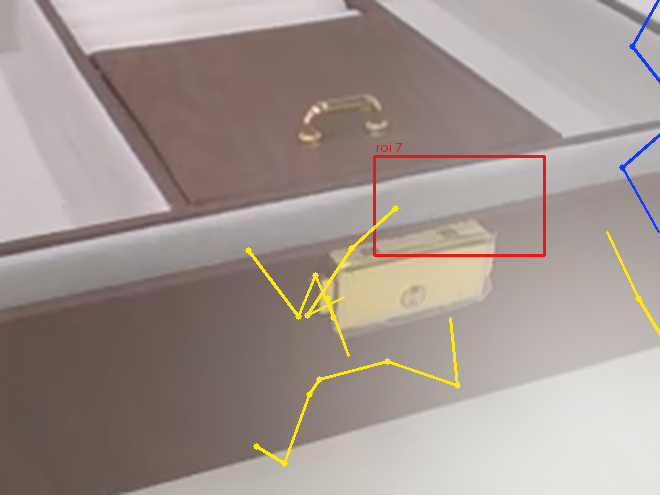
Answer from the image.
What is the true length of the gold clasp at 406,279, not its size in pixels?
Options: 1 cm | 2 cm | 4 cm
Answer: 4 cm
